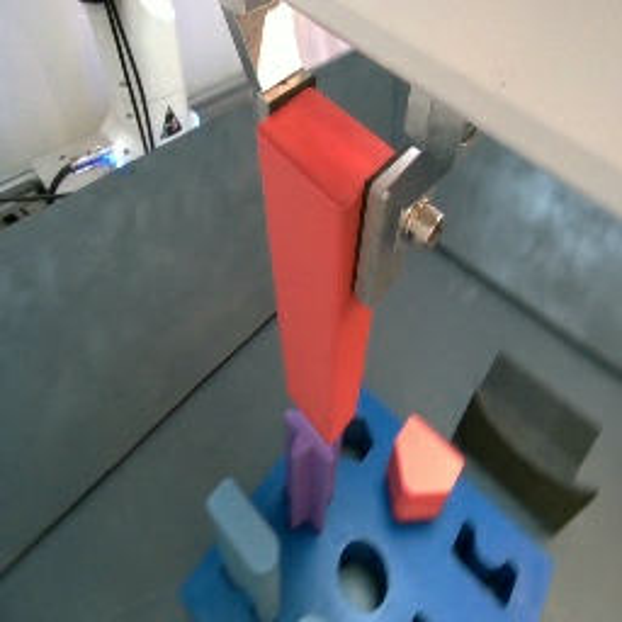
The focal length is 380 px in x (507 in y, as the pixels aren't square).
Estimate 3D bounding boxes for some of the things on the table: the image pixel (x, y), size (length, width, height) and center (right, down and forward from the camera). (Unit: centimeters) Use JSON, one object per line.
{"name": "dark curved block", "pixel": [535, 443], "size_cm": [11.8, 10.9, 6.4], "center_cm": [24.2, 9.9, 42.2]}

